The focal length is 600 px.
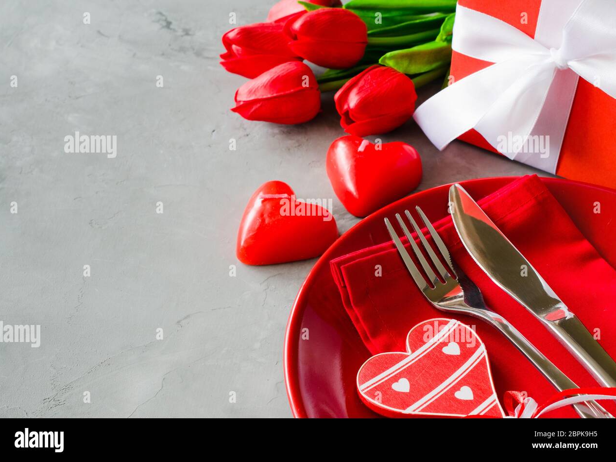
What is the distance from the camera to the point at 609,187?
1.63 ft

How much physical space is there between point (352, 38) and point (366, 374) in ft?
1.17

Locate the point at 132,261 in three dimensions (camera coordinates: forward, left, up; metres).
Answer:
(0.52, 0.15, -0.03)

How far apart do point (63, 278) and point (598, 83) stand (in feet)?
1.49

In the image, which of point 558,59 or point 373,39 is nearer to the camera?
point 558,59

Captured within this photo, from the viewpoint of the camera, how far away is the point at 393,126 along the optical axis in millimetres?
591

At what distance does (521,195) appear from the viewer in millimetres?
441

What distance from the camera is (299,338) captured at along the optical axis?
388 millimetres

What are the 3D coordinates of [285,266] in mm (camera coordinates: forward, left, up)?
(506, 19, -30)

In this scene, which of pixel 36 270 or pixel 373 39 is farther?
pixel 373 39

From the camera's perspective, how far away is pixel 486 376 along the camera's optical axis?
0.36 m

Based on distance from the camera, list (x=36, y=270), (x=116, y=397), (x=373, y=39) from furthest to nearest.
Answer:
1. (x=373, y=39)
2. (x=36, y=270)
3. (x=116, y=397)

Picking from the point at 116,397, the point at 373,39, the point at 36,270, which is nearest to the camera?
the point at 116,397

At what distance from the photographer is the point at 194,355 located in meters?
0.46

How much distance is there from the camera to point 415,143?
1.94ft

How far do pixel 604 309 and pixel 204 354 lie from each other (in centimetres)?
28

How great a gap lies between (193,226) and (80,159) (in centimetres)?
16

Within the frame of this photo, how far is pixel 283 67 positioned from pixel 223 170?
0.38 ft

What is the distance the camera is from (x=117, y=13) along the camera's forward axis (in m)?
0.78

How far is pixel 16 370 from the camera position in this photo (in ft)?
1.49

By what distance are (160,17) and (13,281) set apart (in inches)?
16.0

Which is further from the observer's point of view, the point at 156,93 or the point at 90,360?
the point at 156,93
